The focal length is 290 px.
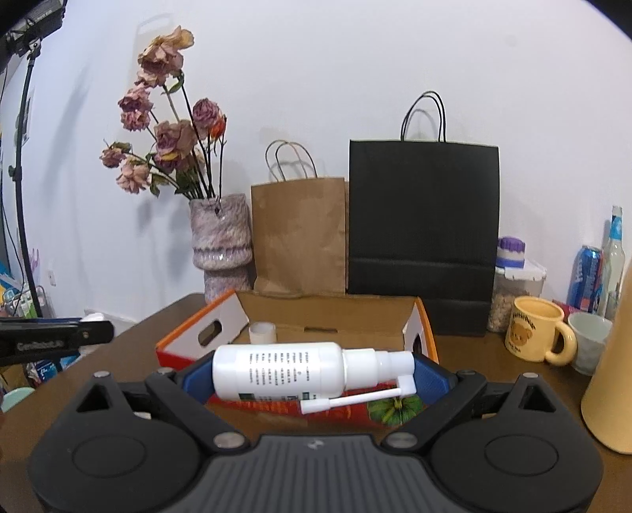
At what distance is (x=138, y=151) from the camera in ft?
2.255

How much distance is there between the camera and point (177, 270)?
76.9 cm

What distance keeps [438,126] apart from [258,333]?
1.676ft

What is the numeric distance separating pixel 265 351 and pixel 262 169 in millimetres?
572

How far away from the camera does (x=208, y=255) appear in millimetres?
562

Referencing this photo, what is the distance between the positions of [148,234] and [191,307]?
12.79 inches

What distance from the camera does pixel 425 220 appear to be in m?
0.440

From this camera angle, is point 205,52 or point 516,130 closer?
point 516,130

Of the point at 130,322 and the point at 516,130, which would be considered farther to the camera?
the point at 130,322

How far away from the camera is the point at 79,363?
0.385m

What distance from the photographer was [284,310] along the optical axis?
517 mm

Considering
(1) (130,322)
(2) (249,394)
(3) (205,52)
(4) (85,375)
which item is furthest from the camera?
(1) (130,322)

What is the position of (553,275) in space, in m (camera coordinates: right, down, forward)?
(0.512, -0.021, 0.486)

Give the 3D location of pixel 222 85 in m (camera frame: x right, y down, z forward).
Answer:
(-0.228, -0.480, 0.561)

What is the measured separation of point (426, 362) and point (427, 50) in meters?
0.616

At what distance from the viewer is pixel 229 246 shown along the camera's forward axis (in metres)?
0.566

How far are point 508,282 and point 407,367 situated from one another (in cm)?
41.7

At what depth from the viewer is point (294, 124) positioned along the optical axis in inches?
21.79

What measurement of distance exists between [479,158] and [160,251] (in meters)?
0.816

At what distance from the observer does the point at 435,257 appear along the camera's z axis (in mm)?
451

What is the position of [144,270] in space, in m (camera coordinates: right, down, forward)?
(-0.549, -0.045, 0.817)

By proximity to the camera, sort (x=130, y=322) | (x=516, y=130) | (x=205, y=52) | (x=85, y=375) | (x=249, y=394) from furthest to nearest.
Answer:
1. (x=130, y=322)
2. (x=205, y=52)
3. (x=516, y=130)
4. (x=85, y=375)
5. (x=249, y=394)

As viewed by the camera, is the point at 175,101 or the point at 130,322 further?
the point at 130,322
